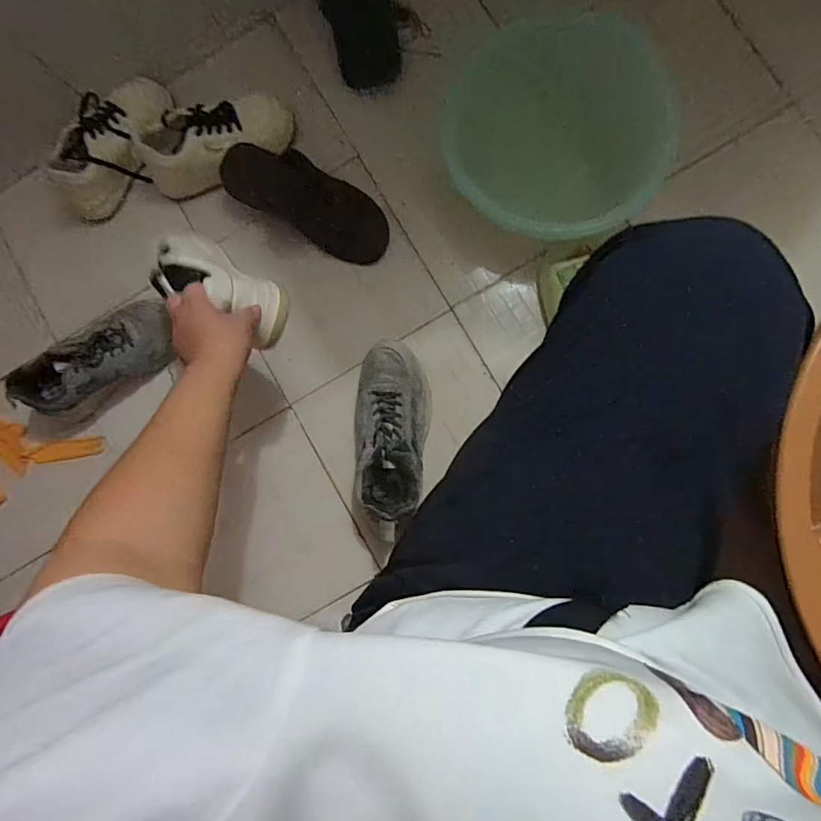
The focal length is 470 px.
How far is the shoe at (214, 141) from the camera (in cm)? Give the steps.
Edge pixels: (147, 174), (281, 102)
Actual size across the view: about 24.2 cm
Apparent size = sqrt((281 - 147)^2 + (174 - 102)^2) = 152 px
Distance = focal length * actual size / apparent size = 470 * 24.2 / 152 = 74.8 cm
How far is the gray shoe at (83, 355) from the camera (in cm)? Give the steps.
Edge pixels: (7, 399), (167, 310)
Actual size across the view: about 28.7 cm
Apparent size = sqrt((167 - 7)^2 + (399 - 310)^2) = 183 px
Distance = focal length * actual size / apparent size = 470 * 28.7 / 183 = 73.7 cm
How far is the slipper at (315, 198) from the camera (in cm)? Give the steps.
Edge pixels: (227, 152), (388, 248)
Actual size across the view: about 29.1 cm
Apparent size = sqrt((388 - 227)^2 + (248 - 152)^2) = 187 px
Distance = focal length * actual size / apparent size = 470 * 29.1 / 187 = 73.1 cm
